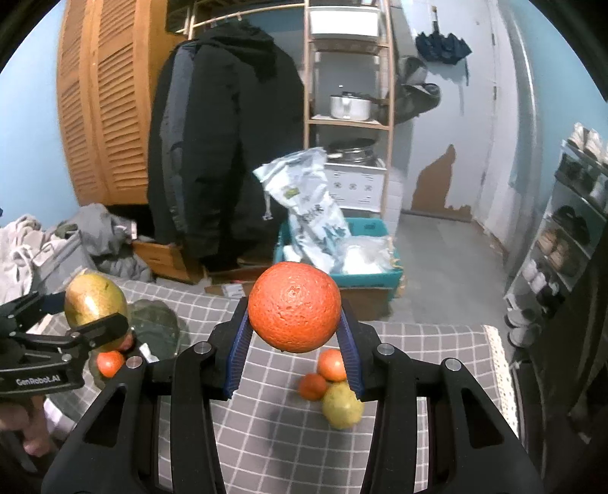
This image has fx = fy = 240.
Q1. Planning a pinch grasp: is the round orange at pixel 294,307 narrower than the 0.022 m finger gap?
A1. nope

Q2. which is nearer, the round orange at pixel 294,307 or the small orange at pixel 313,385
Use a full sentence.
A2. Between the small orange at pixel 313,385 and the round orange at pixel 294,307, the nearer to the camera turns out to be the round orange.

